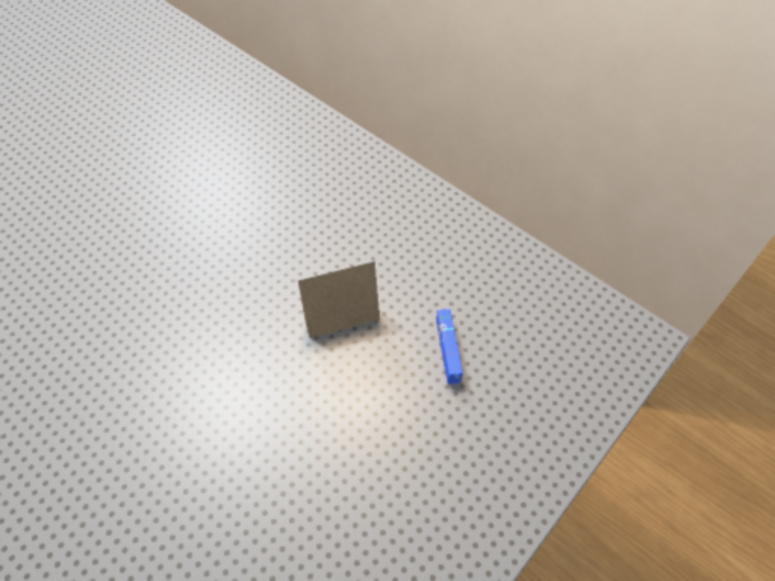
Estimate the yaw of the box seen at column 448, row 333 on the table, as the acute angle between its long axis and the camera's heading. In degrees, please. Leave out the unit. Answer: 7
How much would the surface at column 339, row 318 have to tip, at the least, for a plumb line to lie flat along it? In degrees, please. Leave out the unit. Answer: 12
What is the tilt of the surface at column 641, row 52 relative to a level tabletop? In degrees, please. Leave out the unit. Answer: 90
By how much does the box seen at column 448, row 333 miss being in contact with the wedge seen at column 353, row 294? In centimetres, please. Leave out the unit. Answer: 6
